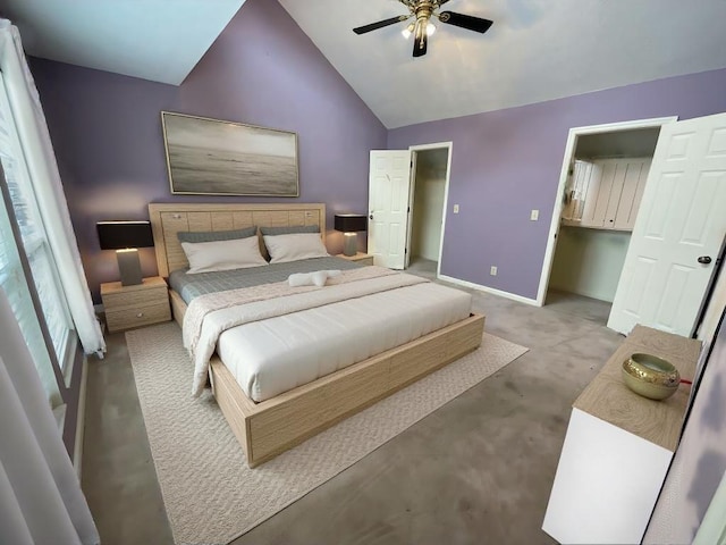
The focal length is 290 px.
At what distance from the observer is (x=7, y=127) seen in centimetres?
175

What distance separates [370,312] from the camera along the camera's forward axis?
6.29 feet

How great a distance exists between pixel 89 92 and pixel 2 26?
1.21m

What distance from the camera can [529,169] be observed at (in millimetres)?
3506

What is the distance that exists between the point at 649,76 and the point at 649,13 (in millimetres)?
615

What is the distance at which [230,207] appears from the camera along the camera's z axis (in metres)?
3.37

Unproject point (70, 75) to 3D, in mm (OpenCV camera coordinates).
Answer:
(-2484, -1674, 2477)

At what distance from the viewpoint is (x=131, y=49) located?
2201 millimetres

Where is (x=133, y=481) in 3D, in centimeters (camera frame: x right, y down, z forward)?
(-104, 95, 132)

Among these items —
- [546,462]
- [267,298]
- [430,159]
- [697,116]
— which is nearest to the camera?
[546,462]

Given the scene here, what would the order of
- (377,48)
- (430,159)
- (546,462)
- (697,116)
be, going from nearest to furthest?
(546,462)
(697,116)
(377,48)
(430,159)

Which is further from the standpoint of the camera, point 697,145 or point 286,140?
point 286,140

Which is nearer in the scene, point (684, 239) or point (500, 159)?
point (684, 239)

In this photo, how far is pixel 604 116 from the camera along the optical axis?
115 inches

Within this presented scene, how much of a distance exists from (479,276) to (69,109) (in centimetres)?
476

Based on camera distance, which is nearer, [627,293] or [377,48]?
[627,293]

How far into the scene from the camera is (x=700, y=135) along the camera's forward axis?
230 cm

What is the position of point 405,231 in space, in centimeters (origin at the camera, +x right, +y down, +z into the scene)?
(72, -70, 493)

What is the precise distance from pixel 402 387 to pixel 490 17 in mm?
3258

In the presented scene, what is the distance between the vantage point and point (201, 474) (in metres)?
1.36

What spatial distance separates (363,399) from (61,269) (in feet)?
7.24

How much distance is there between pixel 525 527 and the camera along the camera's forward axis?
3.87 ft

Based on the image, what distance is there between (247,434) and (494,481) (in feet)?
3.82
